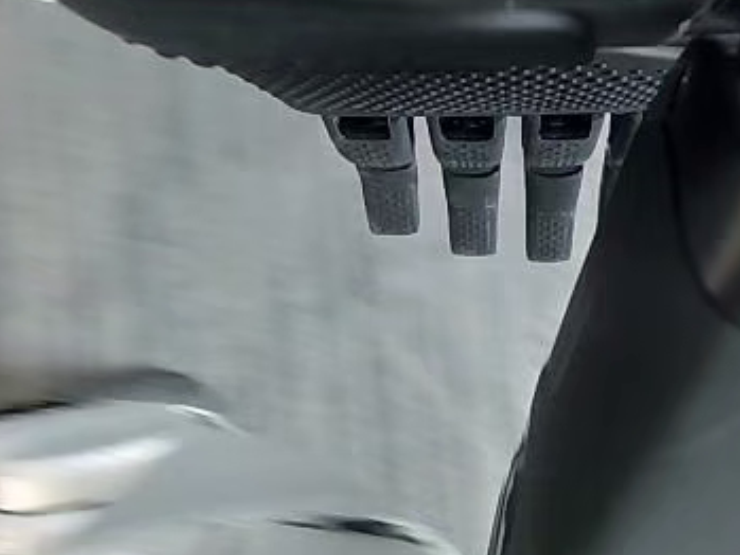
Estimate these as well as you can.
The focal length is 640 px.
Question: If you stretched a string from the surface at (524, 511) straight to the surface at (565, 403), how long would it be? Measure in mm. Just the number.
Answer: 19

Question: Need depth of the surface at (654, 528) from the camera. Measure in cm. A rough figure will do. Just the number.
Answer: 7

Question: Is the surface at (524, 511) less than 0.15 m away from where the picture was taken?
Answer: Yes

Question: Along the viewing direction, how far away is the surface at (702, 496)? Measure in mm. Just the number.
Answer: 66

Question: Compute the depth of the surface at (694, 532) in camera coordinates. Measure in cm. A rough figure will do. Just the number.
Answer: 7

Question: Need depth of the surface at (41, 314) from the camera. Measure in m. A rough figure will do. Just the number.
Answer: 0.64

